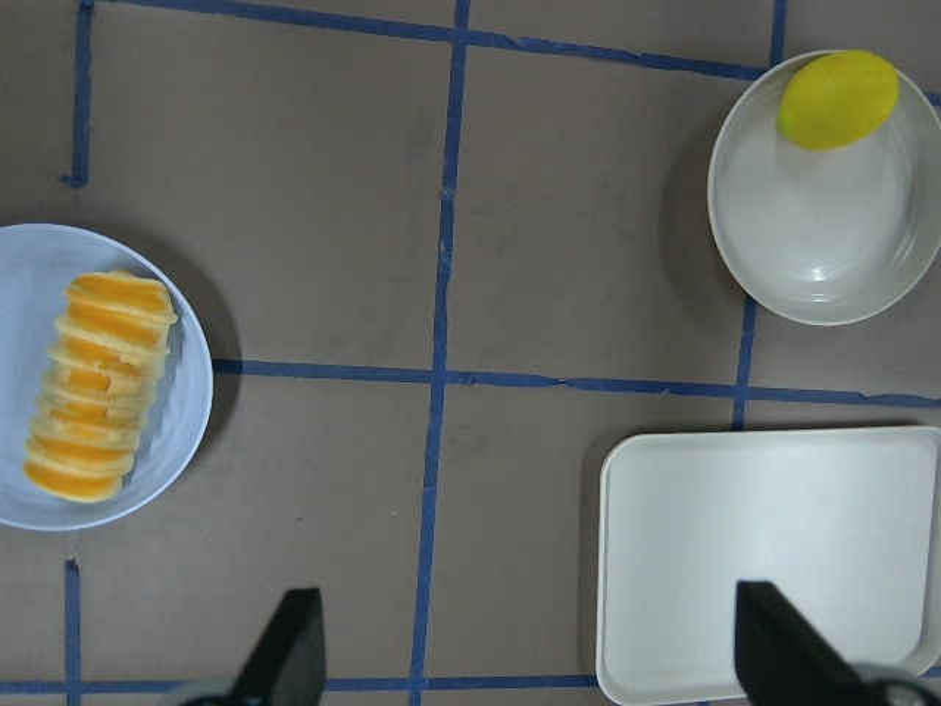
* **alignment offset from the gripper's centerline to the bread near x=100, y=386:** 24.4 cm to the left; 0.8 cm up
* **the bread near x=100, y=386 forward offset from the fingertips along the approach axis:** 26.5 cm
